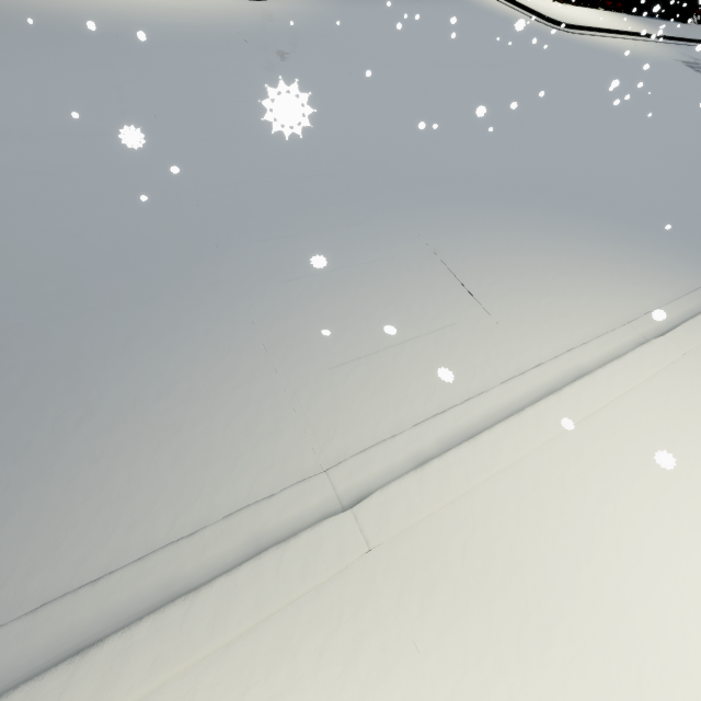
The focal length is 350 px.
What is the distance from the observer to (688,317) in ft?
18.1

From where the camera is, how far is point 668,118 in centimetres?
1219

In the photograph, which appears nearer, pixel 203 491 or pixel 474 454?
pixel 203 491

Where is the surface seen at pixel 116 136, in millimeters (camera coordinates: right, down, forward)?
(-3805, -3484, 5703)

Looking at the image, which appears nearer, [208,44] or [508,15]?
[208,44]

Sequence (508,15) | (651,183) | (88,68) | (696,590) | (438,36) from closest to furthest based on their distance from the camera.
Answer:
1. (696,590)
2. (88,68)
3. (651,183)
4. (438,36)
5. (508,15)

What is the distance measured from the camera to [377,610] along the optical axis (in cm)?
248

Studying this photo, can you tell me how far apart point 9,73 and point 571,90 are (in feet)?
50.5

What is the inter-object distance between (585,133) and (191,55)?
10.4 m

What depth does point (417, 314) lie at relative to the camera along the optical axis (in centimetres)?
459

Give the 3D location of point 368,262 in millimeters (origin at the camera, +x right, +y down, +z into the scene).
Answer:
(259, -1264, 5023)

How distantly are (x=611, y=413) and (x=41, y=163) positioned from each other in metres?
8.10

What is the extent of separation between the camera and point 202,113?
6617 mm

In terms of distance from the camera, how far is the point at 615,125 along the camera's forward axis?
10.7m

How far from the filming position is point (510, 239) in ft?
19.7

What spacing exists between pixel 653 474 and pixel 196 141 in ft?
25.8

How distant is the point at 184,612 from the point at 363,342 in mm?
2886

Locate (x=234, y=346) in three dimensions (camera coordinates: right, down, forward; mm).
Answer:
(-1259, -42, 3818)

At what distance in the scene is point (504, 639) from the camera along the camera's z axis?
252 centimetres

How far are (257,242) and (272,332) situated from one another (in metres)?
1.56

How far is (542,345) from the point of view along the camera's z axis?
4.68 m

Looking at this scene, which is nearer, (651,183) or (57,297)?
(57,297)

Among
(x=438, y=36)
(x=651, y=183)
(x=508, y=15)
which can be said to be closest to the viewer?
(x=651, y=183)
